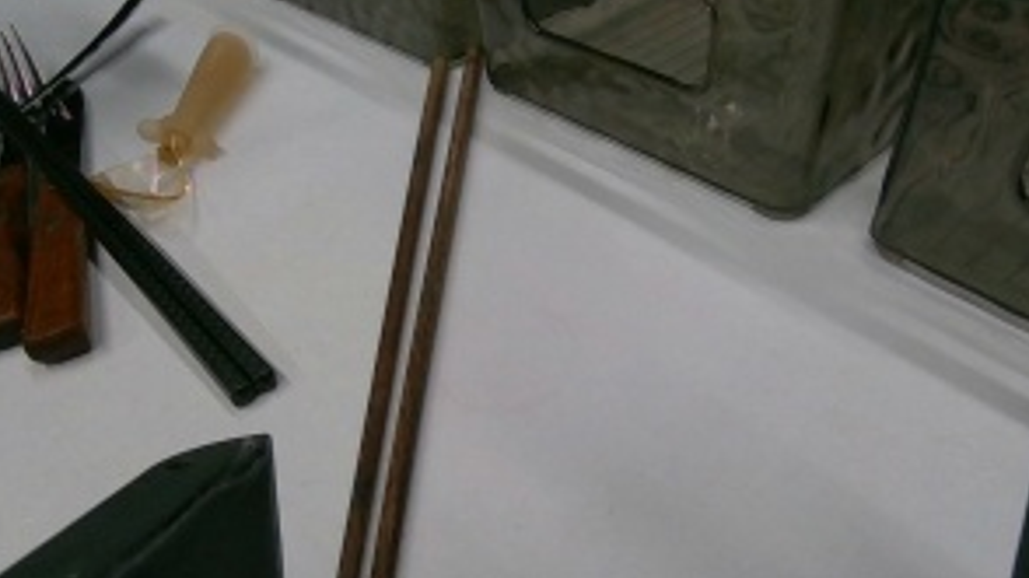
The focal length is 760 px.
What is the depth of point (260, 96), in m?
0.32
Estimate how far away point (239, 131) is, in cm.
30.2
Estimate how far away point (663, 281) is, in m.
0.22
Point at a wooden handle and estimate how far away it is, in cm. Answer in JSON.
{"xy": [54, 331], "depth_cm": 21.3}
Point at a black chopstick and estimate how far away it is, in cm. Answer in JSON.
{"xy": [229, 359], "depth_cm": 20.9}
